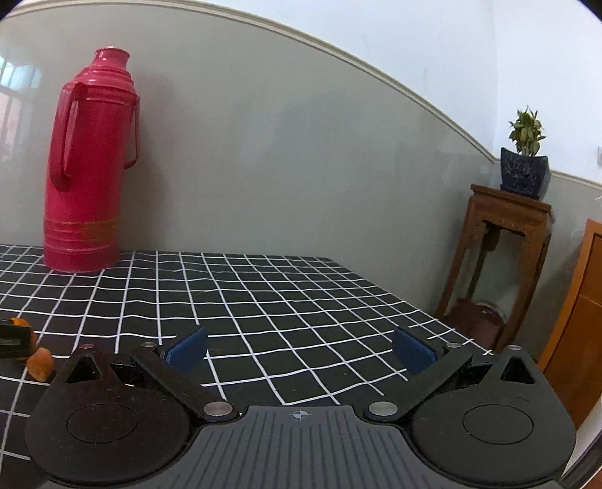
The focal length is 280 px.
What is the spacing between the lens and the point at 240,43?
45.7cm

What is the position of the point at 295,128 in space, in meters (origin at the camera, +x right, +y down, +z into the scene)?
(-0.013, -0.294, 0.582)

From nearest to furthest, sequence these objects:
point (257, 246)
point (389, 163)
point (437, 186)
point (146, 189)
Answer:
1. point (146, 189)
2. point (257, 246)
3. point (389, 163)
4. point (437, 186)

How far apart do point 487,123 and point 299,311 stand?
1301mm

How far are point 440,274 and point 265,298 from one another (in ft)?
2.89

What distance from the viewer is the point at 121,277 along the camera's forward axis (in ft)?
1.16

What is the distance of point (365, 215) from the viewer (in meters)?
0.75

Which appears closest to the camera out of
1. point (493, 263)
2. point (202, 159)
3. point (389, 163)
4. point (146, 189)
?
point (146, 189)

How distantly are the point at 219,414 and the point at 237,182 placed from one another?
0.55 meters

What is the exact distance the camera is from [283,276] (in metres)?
0.52

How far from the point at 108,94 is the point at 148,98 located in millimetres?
158

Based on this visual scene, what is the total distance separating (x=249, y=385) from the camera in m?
0.23

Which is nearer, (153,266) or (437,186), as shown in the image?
(153,266)

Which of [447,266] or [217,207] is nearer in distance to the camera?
[217,207]

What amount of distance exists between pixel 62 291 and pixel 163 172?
300mm

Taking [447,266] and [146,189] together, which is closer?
[146,189]

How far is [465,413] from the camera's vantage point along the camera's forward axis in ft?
0.16

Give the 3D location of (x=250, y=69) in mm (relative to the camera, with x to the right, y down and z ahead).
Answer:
(-107, -404, 490)

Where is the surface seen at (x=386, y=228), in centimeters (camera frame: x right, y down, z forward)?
(25.4, -9.3, 80.7)

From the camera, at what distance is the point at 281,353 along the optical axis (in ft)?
0.93

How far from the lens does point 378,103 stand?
0.67 m

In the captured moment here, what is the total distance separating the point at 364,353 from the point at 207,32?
649 millimetres

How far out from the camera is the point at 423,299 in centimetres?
103.1
